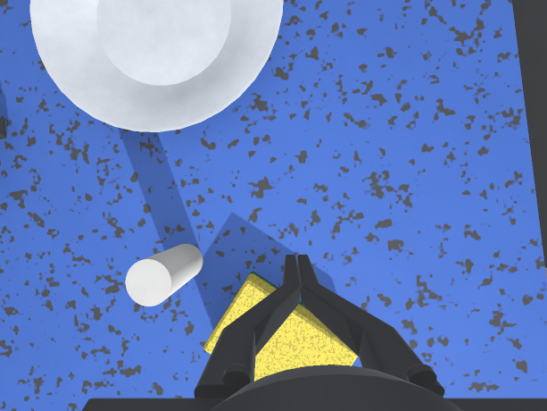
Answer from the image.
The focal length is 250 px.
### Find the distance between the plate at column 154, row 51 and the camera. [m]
0.218 meters

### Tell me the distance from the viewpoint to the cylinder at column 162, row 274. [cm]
16.2 centimeters

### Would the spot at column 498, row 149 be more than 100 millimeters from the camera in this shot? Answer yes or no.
yes

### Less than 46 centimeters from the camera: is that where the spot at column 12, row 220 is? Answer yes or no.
yes

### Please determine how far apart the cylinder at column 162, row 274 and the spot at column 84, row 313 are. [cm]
13.6 centimeters

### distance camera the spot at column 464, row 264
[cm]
21.0 centimeters

